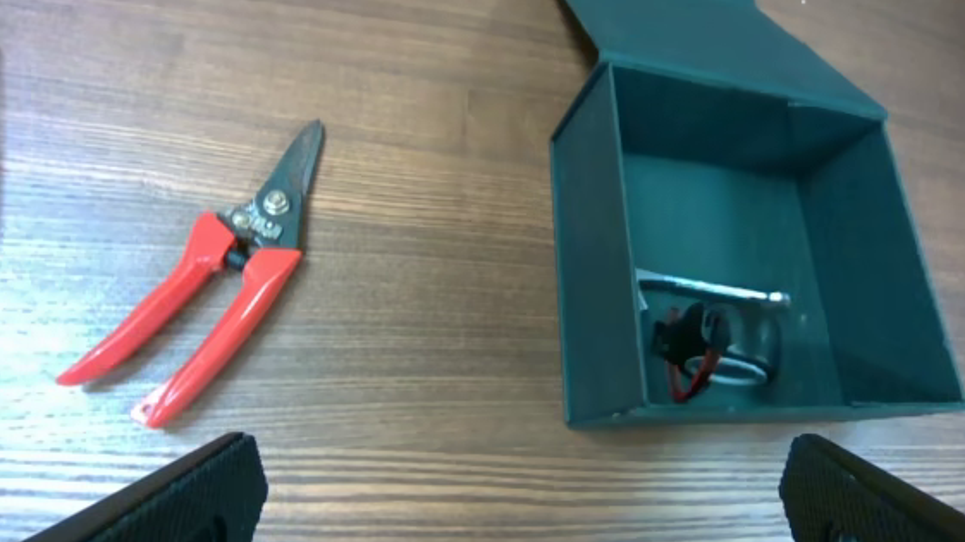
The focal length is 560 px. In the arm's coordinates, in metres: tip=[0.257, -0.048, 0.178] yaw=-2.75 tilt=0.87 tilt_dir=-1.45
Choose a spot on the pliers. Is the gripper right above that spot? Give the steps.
Pliers: at (245, 238)
Going straight down, the gripper lands at: (403, 472)
Gap right in the image ≈ -0.087 m
Gap up in the image ≈ 0.105 m
Image right, in the arm's axes = (cos(yaw), sin(yaw)) = (cos(-2.75), sin(-2.75)) = (-0.924, -0.382)
Image up, in the arm's axes = (-sin(yaw), cos(yaw)) = (0.382, -0.924)
Move = gap right * image right + gap up * image up = -0.087 * (-0.924, -0.382) + 0.105 * (0.382, -0.924) = (0.120, -0.064) m
Target = tip + move = (0.257, -0.048) + (0.120, -0.064) = (0.377, -0.112) m
Length of the move = sqrt(0.120^2 + (-0.064)^2) = 0.136 m
Lined up (within 0.02 m)? 0.136 >= 0.02, so no
